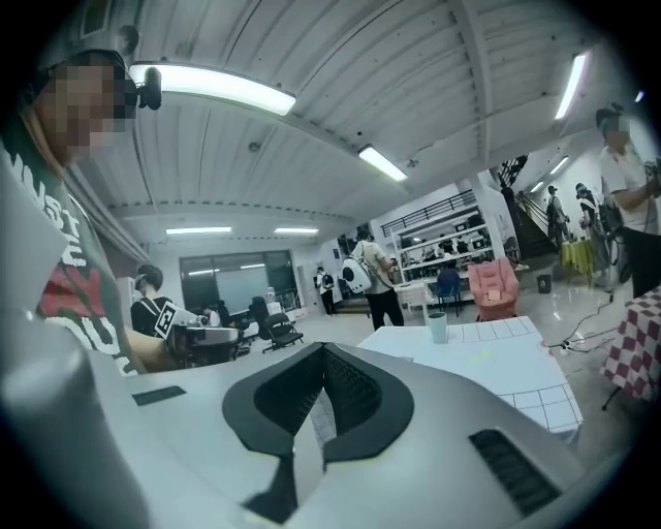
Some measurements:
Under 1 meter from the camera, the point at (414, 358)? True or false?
true

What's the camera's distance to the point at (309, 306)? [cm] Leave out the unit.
527.2

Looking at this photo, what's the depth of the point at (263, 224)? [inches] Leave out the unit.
152.2

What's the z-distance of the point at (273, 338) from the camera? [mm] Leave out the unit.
2272

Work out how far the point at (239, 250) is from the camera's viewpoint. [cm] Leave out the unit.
444.4

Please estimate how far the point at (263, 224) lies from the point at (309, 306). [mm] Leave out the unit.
3020

